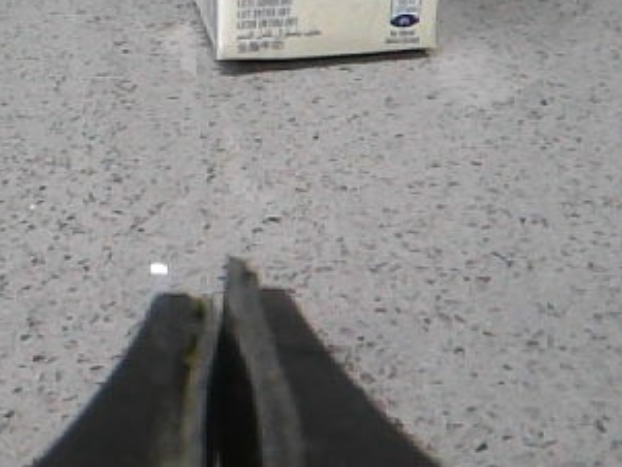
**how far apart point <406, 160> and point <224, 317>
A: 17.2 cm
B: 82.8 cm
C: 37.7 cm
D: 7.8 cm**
A

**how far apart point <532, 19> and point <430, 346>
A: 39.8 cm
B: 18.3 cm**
B

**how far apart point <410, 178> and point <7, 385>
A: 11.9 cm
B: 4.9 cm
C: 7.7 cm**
A

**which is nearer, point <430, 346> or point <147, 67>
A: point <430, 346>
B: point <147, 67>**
A

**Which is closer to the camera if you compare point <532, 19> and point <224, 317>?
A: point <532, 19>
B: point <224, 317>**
B

